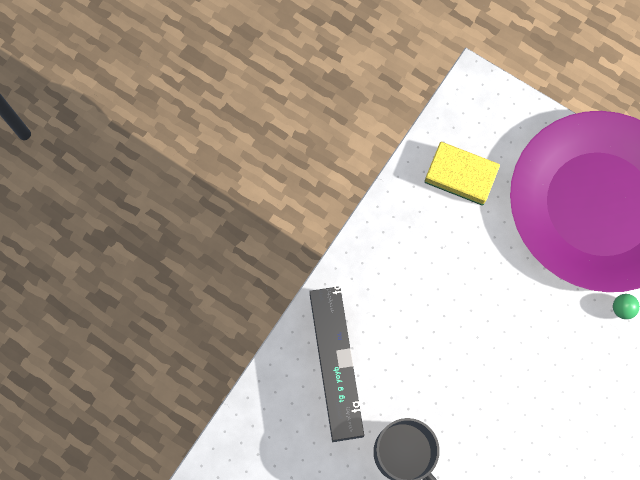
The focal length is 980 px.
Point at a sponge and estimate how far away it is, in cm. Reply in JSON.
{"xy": [462, 173], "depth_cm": 137.1}
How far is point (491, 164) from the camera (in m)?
1.375
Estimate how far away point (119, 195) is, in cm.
208.6
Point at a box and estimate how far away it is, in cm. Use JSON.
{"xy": [336, 364], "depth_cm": 128.4}
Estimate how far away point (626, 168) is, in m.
1.397
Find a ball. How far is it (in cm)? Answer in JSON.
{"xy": [626, 306], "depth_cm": 131.6}
